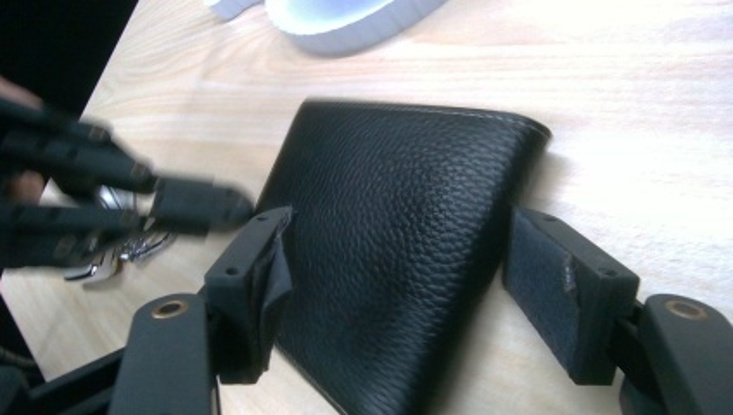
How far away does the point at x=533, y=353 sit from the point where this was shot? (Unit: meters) Somewhere near 0.102 meters.
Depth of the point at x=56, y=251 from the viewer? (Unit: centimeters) It's 13.0 centimeters away.
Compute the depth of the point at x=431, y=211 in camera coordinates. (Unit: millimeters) 120 millimeters, roughly.
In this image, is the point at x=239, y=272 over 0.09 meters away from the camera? No.
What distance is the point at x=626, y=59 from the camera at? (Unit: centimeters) Estimated at 11.6 centimeters.
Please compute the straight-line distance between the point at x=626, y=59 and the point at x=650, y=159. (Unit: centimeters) Close to 3.5 centimeters.
